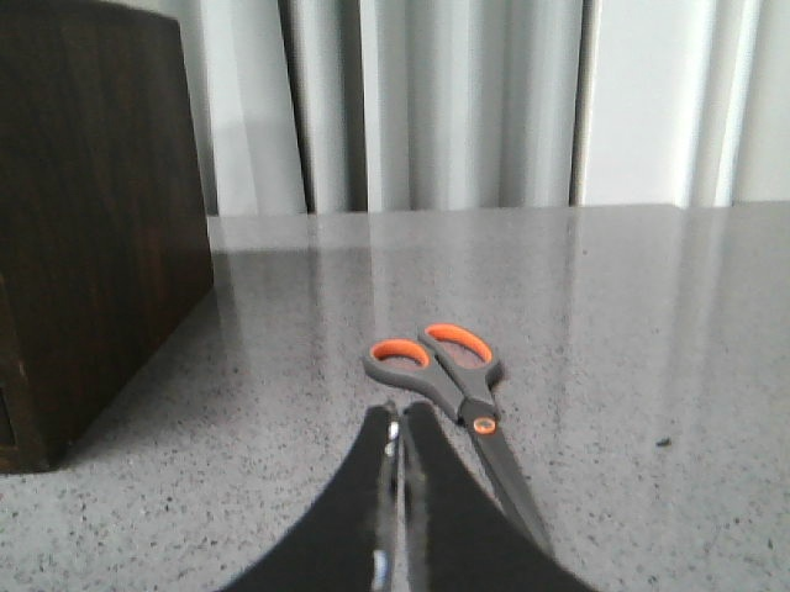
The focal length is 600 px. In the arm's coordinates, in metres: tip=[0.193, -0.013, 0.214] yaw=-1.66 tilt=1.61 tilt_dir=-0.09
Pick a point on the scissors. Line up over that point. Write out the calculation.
Scissors: pixel (457, 385)
Going straight down, the gripper lands: below the picture
Error right in the picture ≈ 0.029 m
Error up in the picture ≈ 0.199 m
Picture right, in the arm's axes = (cos(yaw), sin(yaw)) = (cos(-1.66), sin(-1.66)) = (-0.089, -0.996)
Picture up, in the arm's axes = (-sin(yaw), cos(yaw)) = (0.996, -0.089)
Move = error right · picture right + error up · picture up = 0.029 · (-0.089, -0.996) + 0.199 · (0.996, -0.089) = (0.196, -0.047) m
New position = tip + move = (0.193, -0.013) + (0.196, -0.047) = (0.389, -0.060) m
Distance to move = √(0.196² + (-0.047)²) = 0.202 m
Lined up before the move (within 0.02 m)? 0.202 ≥ 0.02, so no
